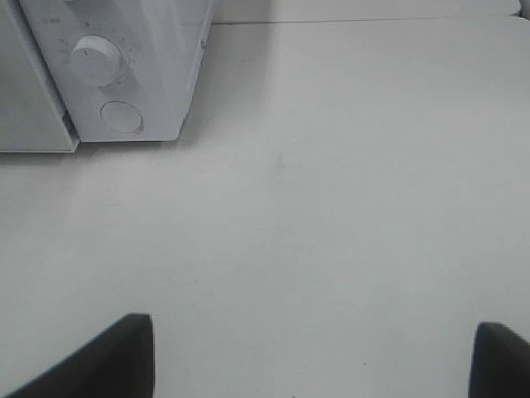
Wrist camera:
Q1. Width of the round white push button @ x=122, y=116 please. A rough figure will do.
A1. 0.03 meters

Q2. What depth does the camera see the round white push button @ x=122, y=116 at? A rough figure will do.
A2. 0.51 meters

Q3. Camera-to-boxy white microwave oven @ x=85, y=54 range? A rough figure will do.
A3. 0.44 meters

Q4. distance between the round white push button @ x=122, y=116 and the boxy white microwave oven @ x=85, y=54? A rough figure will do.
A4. 0.07 meters

